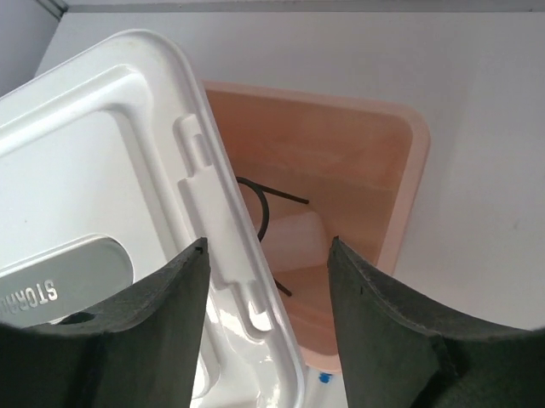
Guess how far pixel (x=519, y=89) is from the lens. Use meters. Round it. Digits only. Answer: 0.41
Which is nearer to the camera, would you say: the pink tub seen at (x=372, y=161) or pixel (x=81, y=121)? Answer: pixel (x=81, y=121)
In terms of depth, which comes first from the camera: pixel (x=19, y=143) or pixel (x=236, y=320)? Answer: pixel (x=236, y=320)
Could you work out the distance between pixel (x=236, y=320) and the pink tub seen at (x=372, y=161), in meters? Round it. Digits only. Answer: 0.28
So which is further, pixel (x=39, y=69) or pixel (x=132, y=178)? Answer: pixel (x=39, y=69)
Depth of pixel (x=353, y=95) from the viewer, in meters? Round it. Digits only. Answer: 0.47
